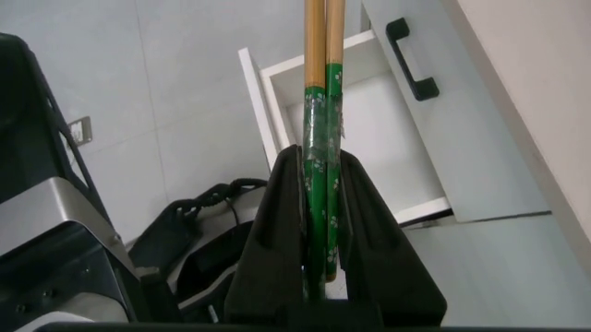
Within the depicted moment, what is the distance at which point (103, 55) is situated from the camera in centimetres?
128.9

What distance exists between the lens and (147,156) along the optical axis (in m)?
1.147

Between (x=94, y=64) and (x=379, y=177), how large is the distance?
4.434 feet

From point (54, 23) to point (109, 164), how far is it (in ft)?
2.635

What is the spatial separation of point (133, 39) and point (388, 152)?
122.4 centimetres

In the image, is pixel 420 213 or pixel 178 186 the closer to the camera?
pixel 420 213

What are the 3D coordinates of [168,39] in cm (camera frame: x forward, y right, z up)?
(121.5, -51.4, 51.3)

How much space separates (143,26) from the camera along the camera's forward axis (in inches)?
49.59

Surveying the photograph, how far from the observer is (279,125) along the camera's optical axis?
51.7cm

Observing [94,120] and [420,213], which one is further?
[94,120]

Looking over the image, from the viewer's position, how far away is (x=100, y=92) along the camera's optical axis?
1.261 metres

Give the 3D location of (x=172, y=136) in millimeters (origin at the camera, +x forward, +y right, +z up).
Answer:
(1135, -464, 110)

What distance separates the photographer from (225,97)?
1105 millimetres

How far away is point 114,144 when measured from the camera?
1.196 meters

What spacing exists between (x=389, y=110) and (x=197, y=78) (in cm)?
83.3

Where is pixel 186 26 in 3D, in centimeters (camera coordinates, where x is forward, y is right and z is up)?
(120.3, -43.4, 56.0)

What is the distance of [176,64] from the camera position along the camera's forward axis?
3.886ft

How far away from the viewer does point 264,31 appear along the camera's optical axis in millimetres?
1104

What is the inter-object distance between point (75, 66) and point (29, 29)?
394mm

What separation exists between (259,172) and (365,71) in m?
0.554

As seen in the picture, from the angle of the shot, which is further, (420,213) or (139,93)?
(139,93)
